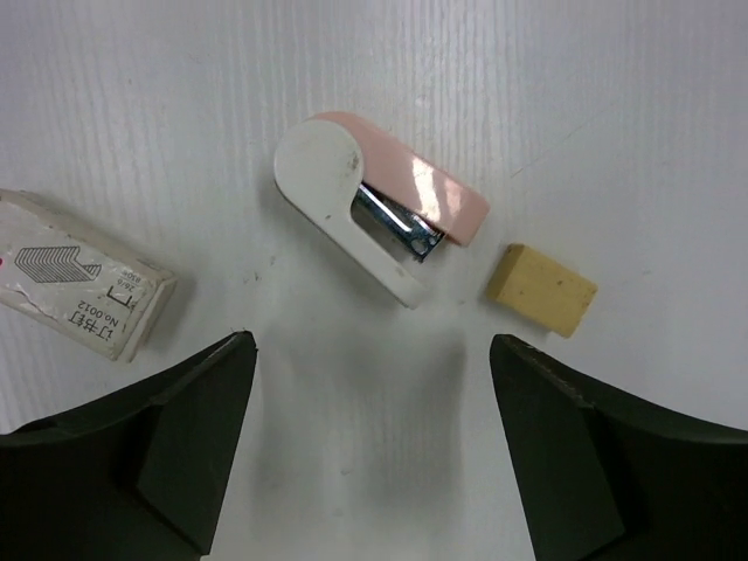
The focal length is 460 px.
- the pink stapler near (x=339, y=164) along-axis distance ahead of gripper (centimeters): 3
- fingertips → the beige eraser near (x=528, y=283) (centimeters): 6
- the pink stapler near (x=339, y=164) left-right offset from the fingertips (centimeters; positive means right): -1
